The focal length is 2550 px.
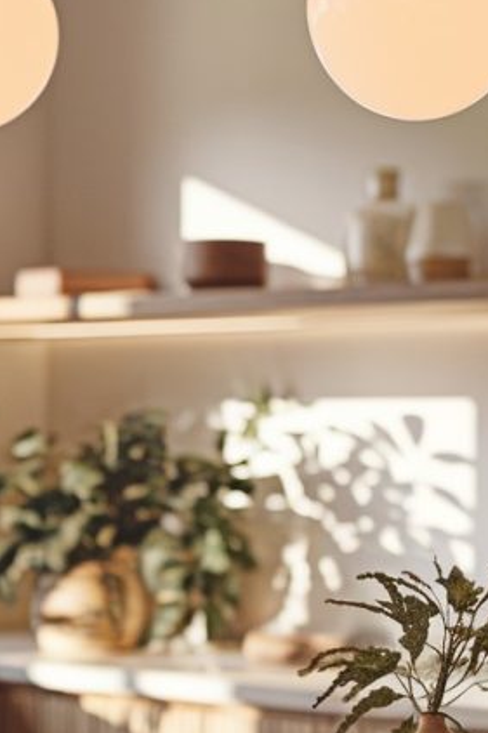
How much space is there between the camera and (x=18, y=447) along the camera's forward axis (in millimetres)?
5695

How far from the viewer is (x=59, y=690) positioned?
5135 mm

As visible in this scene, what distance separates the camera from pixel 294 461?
5.50m

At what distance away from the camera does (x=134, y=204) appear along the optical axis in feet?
19.3

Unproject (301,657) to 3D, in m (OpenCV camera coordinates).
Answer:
(0.11, 0.58, 5.10)

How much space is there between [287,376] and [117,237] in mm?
645

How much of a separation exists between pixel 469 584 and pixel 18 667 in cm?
276

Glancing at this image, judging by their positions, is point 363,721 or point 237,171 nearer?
point 363,721

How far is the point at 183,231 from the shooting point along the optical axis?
5.77m

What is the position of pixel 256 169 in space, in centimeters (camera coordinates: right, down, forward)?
(3, -43, 556)

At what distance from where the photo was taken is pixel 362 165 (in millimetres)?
5328

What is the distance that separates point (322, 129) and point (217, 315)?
49 centimetres

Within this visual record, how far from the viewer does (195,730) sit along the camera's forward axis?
489 cm

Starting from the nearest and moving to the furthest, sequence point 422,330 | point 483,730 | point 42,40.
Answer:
1. point 42,40
2. point 483,730
3. point 422,330

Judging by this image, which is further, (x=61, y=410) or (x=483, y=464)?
(x=61, y=410)

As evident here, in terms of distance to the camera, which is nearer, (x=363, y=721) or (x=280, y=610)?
(x=363, y=721)

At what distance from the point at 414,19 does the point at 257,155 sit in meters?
2.71

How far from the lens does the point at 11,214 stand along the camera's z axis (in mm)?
6032

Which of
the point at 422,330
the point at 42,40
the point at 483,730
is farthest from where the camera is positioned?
the point at 422,330

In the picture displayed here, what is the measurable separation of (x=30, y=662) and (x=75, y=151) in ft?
4.59

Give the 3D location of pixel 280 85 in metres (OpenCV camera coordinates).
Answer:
(0.08, -0.61, 5.53)

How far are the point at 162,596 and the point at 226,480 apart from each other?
0.91 ft

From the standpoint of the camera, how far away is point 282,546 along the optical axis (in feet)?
18.1
